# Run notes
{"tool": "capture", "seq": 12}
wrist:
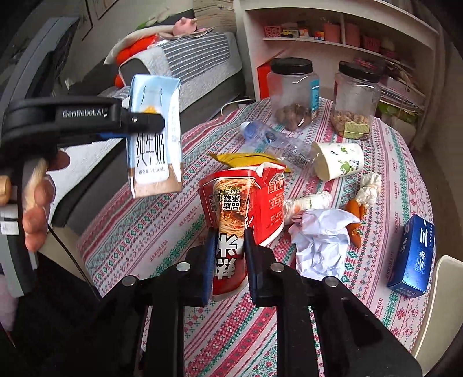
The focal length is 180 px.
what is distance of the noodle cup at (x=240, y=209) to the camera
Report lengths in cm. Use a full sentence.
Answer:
Along the camera's viewing axis, the noodle cup at (x=240, y=209) is 11.1 cm out.
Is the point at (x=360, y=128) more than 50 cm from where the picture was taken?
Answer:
Nope.
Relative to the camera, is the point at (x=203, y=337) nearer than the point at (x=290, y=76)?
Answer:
Yep.
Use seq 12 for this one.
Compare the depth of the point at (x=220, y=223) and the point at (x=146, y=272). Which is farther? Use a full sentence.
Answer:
Ranking the point at (x=220, y=223) and the point at (x=146, y=272) by depth, the farther comes out as the point at (x=146, y=272).
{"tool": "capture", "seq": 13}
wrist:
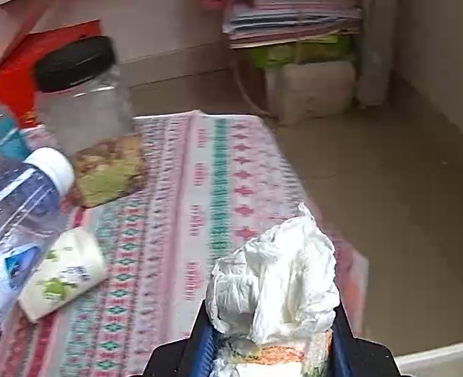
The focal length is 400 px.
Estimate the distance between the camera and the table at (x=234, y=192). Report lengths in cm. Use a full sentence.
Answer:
In this image, the depth of the table at (x=234, y=192) is roughly 42.0 cm.
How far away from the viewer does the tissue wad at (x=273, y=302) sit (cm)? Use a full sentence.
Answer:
The depth of the tissue wad at (x=273, y=302) is 9.5 cm.
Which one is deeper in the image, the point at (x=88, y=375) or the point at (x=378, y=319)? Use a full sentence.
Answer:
Of the point at (x=378, y=319) and the point at (x=88, y=375), the one farther from the camera is the point at (x=378, y=319).
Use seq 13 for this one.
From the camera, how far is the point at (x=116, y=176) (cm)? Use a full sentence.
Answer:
From where the picture was taken, the point at (x=116, y=176) is about 43.3 cm away.
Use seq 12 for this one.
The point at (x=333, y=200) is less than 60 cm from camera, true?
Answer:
Yep.
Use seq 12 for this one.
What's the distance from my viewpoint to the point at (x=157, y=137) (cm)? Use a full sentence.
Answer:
The depth of the point at (x=157, y=137) is 15.3 cm.
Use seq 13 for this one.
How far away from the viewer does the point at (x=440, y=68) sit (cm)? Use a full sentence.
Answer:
The picture puts the point at (x=440, y=68) at a depth of 80.8 cm.
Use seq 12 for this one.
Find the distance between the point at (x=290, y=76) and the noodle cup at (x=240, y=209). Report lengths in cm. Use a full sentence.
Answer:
A string stretched from the point at (x=290, y=76) to the noodle cup at (x=240, y=209) would measure 31.5 cm.
